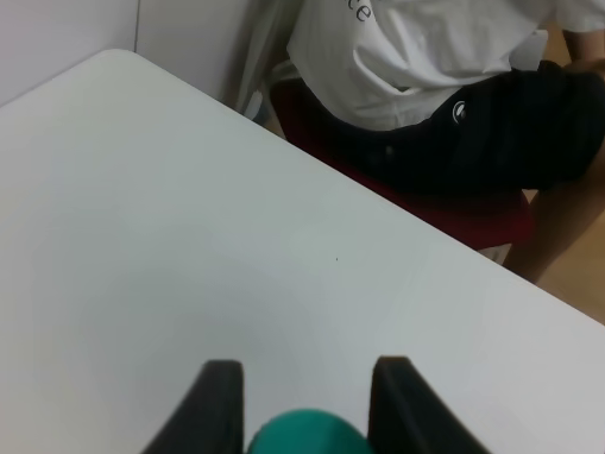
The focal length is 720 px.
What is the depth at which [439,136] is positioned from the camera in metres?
0.839

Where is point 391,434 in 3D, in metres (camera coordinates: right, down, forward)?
(0.013, 0.029, 0.102)

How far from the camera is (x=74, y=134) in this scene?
58.9 cm

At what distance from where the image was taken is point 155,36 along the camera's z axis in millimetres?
733

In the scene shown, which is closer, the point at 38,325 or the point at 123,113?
the point at 38,325

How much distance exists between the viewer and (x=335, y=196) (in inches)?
24.76

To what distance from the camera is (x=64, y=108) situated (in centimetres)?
60.9

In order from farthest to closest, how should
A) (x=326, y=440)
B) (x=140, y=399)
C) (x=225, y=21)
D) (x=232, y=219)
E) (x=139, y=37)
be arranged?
1. (x=225, y=21)
2. (x=139, y=37)
3. (x=232, y=219)
4. (x=140, y=399)
5. (x=326, y=440)

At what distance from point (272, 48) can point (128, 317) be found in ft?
2.134

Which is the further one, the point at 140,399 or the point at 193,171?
the point at 193,171

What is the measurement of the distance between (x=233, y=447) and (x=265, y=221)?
18.94 inches

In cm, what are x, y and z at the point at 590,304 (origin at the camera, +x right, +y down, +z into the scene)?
(62.2, 16.9, 158.6)

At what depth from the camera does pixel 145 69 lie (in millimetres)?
681

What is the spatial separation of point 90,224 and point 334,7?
0.415 metres

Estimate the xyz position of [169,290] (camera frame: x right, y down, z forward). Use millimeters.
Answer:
(-94, 45, 506)

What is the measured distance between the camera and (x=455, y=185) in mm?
872

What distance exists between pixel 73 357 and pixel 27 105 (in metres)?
0.250

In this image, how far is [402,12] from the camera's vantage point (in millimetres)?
772

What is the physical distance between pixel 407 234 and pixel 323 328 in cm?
13.9

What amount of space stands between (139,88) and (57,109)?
0.083 meters

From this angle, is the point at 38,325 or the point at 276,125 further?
the point at 276,125

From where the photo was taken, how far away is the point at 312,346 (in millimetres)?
509

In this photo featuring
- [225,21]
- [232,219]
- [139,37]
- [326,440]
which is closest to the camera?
[326,440]
